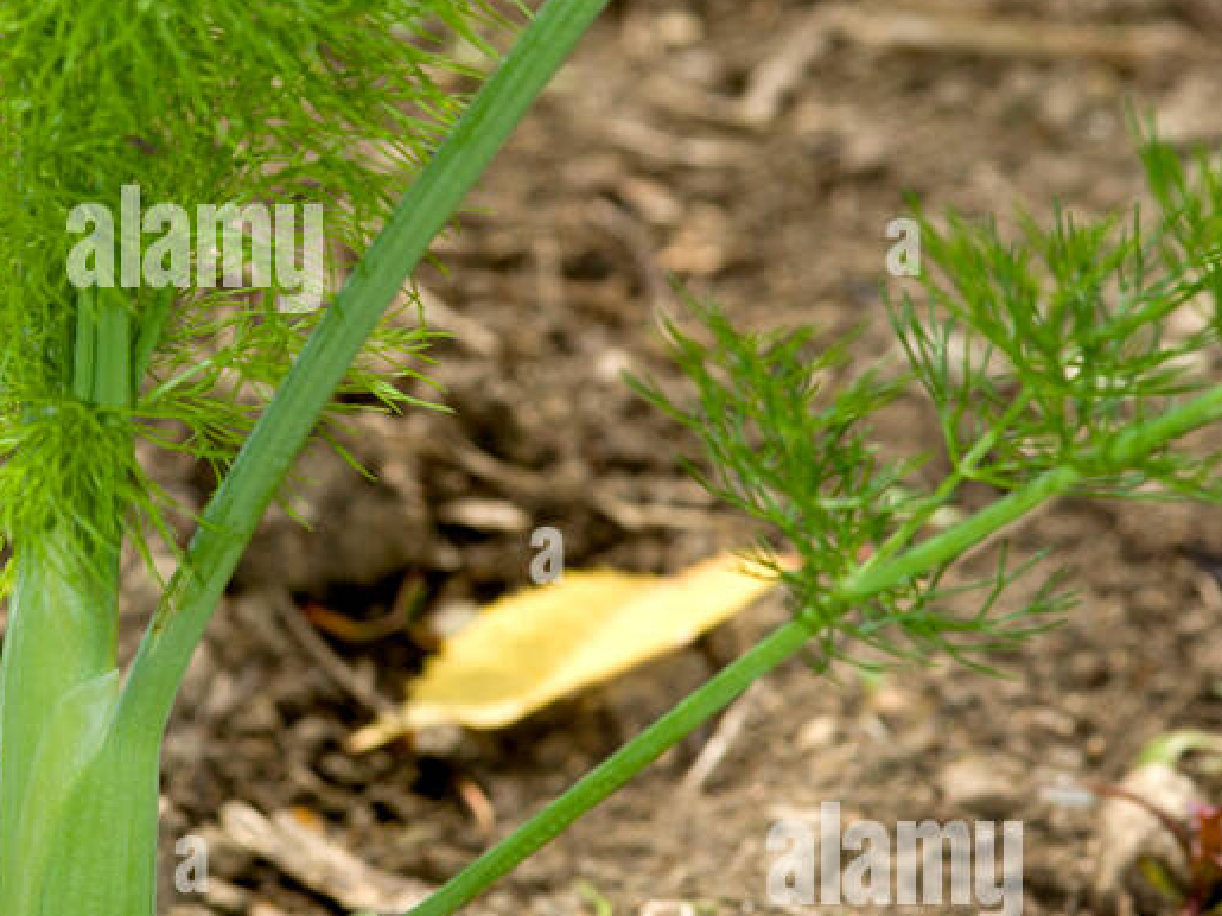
Input: What's the end-to-end length of the yellow fallen leaf at pixel column 565, row 641 (metres)? Roughly is fine.
Output: 0.07 m
